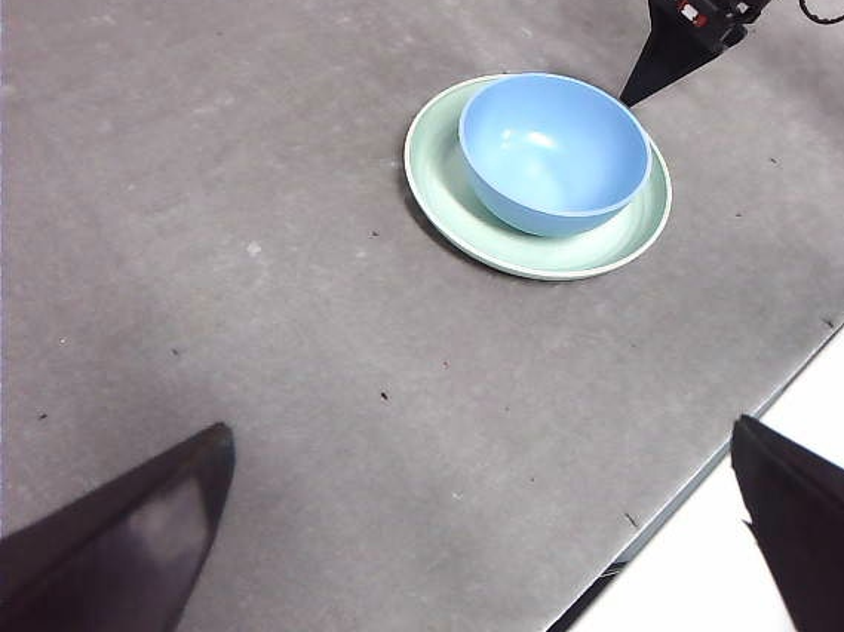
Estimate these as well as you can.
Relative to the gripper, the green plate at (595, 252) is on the right.
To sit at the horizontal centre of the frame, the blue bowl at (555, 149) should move left.
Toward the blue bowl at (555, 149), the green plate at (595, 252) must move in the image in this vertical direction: up.
